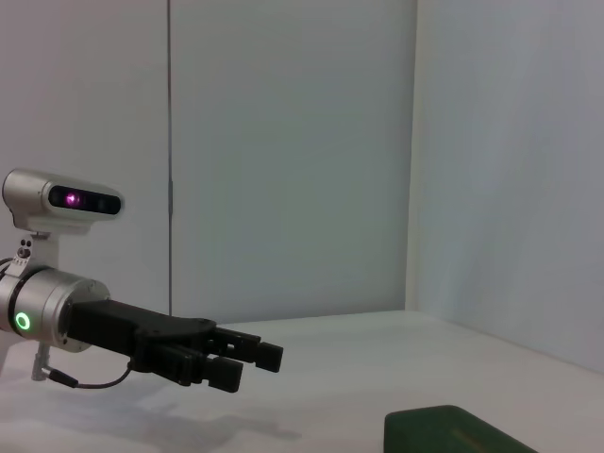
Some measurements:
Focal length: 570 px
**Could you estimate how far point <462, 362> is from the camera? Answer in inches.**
26.2 inches

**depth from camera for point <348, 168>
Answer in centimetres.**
87.4 centimetres

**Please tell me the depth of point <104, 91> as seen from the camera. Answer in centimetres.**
72.6 centimetres

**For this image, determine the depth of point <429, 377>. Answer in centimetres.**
61.8 centimetres

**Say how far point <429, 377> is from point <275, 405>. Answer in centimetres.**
18.5 centimetres

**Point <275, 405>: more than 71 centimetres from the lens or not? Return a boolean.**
False

